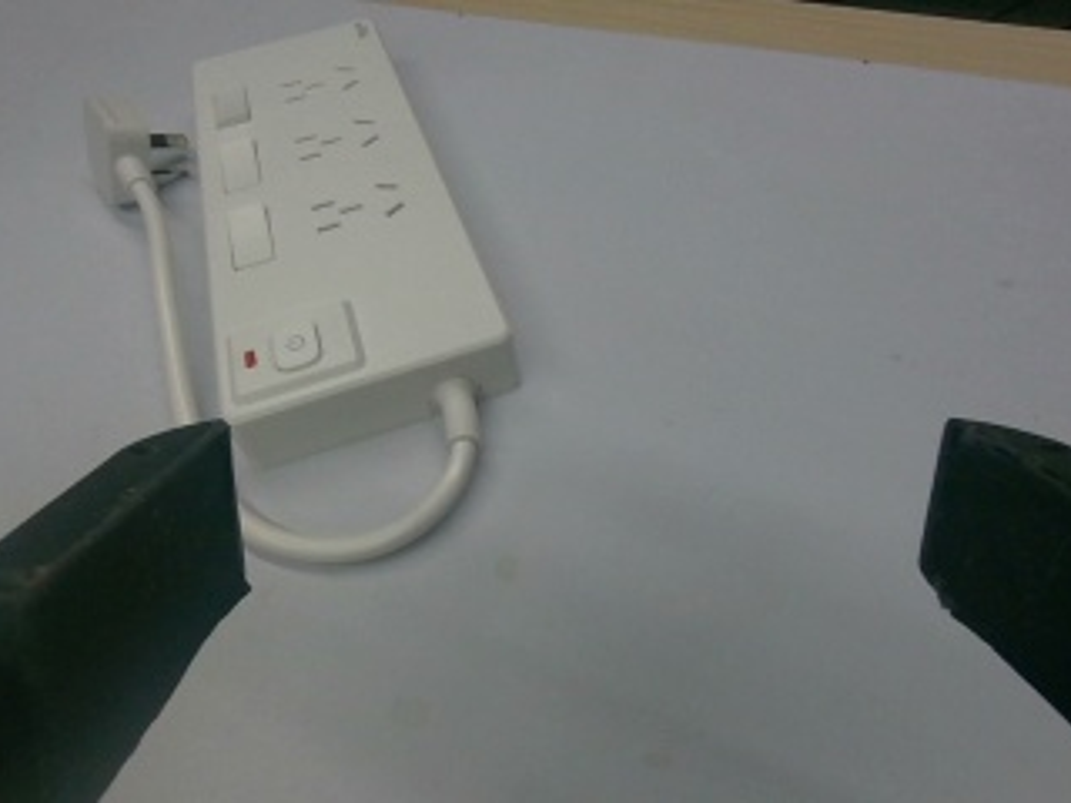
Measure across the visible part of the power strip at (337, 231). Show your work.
True span ≈ 8.4 cm
Edge pixels: (210, 274), (451, 194)
Span in pixels = √((451 − 210)² + (274 − 194)²) = 254 px
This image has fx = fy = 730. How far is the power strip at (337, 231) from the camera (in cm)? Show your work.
Depth = focal length × true span ÷ span in pixels = 730 × 8.4 ÷ 254 = 24.1 cm
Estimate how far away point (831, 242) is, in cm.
25.2
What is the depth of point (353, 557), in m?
0.19
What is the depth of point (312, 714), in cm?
17.5
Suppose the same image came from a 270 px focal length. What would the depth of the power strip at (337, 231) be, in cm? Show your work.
Depth = focal length × true span ÷ span in pixels = 270 × 8.4 ÷ 254 = 8.9 cm
